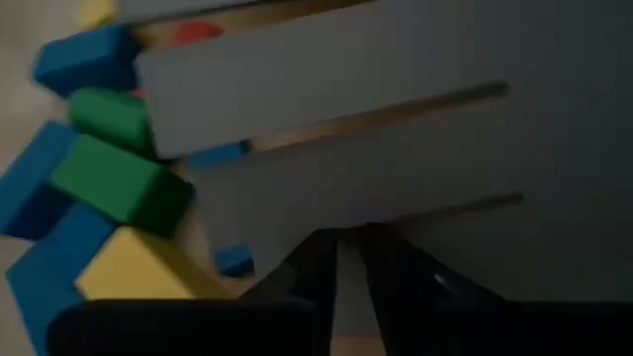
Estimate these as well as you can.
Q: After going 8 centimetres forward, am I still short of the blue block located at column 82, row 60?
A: Yep
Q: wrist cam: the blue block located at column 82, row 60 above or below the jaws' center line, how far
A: On the wrist cam picture, the blue block located at column 82, row 60 is away from where the fingers aim, vertically, by 5.6 centimetres up.
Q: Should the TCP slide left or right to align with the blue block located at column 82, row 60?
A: In this image, the blue block located at column 82, row 60 sits on the gripper's left.
